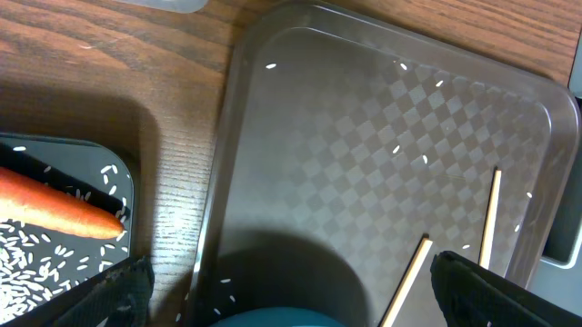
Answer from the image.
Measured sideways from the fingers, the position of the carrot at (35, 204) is 14.9 cm to the left.
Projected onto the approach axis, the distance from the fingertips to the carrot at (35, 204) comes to 7.0 cm.
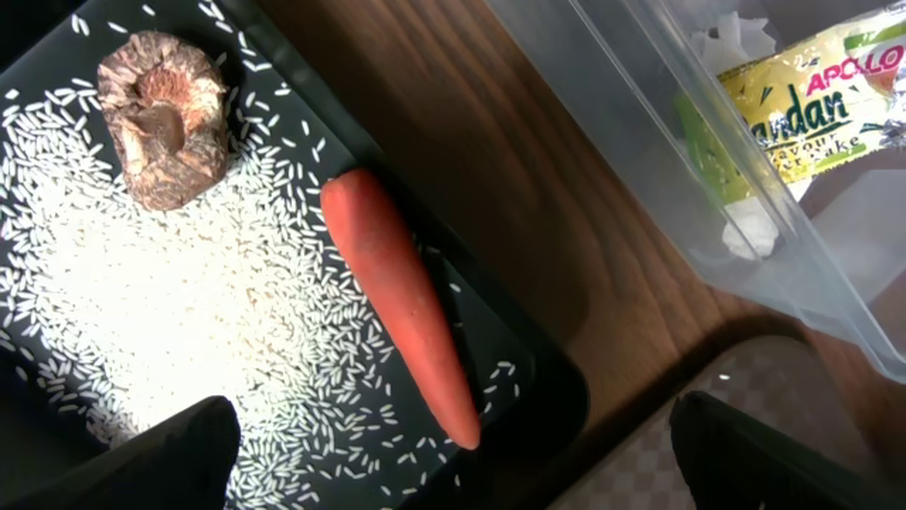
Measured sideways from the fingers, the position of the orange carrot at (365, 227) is 3.5 cm to the left.
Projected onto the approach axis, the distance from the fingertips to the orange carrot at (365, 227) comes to 9.7 cm.
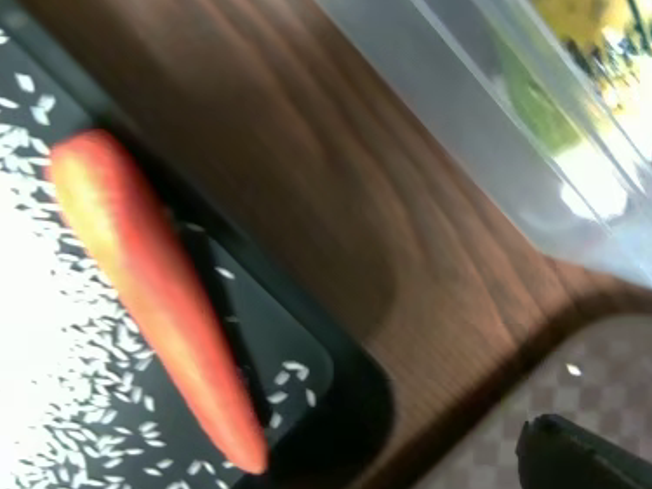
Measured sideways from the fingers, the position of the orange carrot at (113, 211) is 4.4 cm to the left.
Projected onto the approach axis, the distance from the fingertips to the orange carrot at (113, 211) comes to 9.6 cm.
